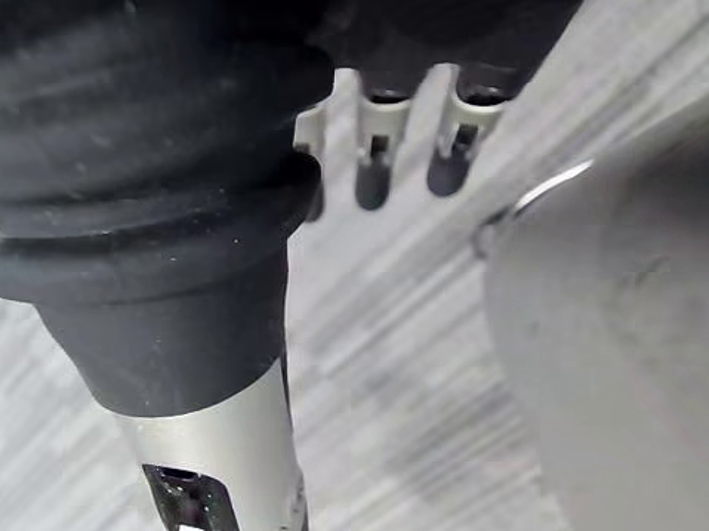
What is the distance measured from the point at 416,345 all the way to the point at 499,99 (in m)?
0.485

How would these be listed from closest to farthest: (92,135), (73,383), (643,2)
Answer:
(92,135), (643,2), (73,383)

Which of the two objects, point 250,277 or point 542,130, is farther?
point 542,130

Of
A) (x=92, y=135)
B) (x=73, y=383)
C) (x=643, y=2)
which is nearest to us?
(x=92, y=135)

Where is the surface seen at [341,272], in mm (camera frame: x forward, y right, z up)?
(611, -18, -10)

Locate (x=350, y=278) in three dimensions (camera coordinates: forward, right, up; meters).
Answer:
(0.607, -0.006, -0.018)

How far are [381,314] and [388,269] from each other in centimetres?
6.0

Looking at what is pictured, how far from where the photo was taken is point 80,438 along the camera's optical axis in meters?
0.768

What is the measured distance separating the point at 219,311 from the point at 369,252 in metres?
0.541

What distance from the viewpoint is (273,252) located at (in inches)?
2.42

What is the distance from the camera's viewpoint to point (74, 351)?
0.056 metres

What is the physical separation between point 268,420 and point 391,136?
0.342 ft

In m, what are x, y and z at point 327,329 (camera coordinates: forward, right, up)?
(0.622, -0.037, -0.089)

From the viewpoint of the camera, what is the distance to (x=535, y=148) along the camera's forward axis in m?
0.530

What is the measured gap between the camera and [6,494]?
83.3 centimetres

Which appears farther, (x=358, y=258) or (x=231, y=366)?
(x=358, y=258)

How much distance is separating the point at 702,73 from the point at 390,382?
49.4cm

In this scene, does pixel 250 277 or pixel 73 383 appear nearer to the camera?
pixel 250 277

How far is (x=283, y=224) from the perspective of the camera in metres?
0.060

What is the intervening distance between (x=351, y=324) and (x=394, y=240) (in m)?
0.129

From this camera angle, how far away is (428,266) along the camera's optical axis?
1.887ft

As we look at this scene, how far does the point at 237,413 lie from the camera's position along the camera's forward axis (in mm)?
64

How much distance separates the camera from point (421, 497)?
59.3 centimetres
